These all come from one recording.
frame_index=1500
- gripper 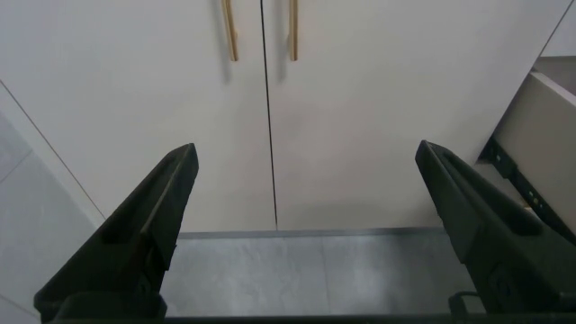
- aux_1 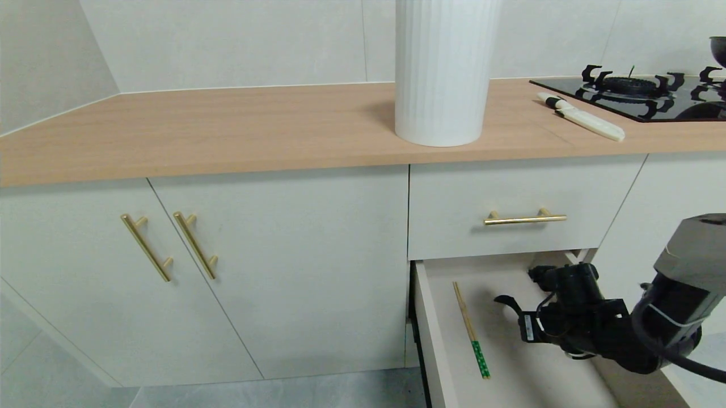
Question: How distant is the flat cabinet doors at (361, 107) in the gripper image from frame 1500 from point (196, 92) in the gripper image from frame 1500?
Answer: 27.3 cm.

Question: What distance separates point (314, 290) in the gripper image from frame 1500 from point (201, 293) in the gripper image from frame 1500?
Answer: 29.8 cm.

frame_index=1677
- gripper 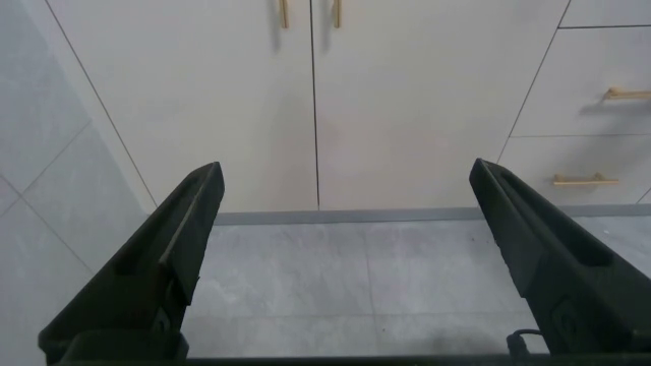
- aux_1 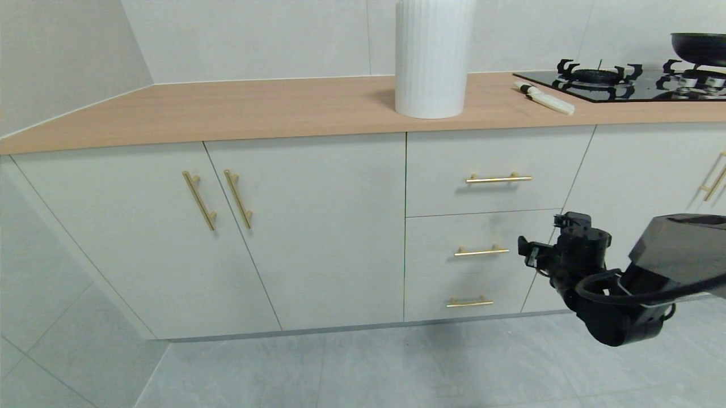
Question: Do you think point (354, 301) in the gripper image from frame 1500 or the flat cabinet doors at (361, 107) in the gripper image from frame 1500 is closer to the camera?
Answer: The flat cabinet doors at (361, 107) in the gripper image from frame 1500.

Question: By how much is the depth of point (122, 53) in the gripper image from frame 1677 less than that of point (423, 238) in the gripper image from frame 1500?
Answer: 28.4 cm.

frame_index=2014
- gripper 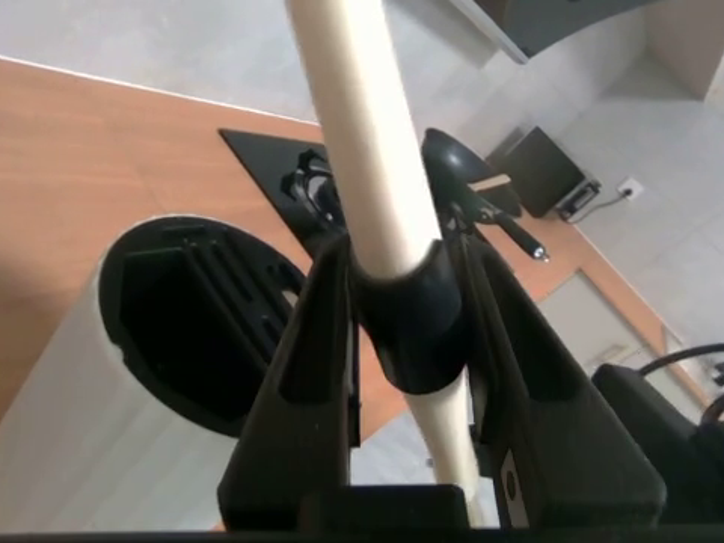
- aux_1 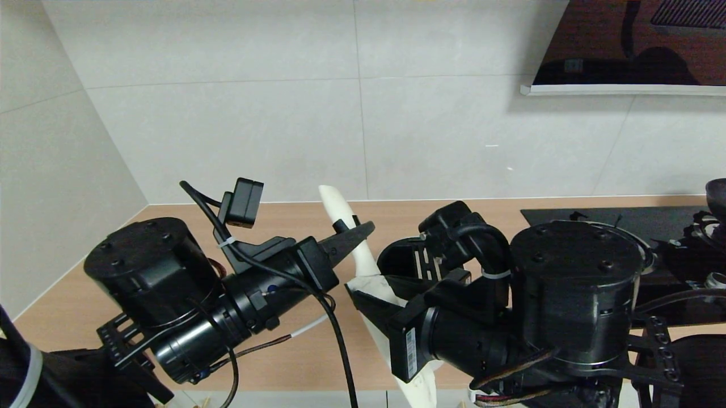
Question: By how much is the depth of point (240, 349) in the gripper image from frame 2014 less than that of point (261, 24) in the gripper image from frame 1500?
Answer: 14.3 cm.

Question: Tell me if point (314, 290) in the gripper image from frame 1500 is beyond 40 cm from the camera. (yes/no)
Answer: Yes.

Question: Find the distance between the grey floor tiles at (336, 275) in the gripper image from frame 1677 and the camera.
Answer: 87.1 cm.

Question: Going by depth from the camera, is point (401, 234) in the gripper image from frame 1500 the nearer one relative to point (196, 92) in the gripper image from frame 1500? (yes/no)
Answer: No.

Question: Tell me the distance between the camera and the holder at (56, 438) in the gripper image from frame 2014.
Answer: 23.5 cm.

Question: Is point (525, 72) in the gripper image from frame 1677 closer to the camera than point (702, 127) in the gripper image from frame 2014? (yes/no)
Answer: Yes.

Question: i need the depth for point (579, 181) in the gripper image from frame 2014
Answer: 170.2 cm.

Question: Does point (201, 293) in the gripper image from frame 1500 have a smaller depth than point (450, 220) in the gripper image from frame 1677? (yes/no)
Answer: Yes.

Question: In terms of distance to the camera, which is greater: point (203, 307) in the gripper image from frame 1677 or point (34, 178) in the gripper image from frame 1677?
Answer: Point (203, 307) in the gripper image from frame 1677.

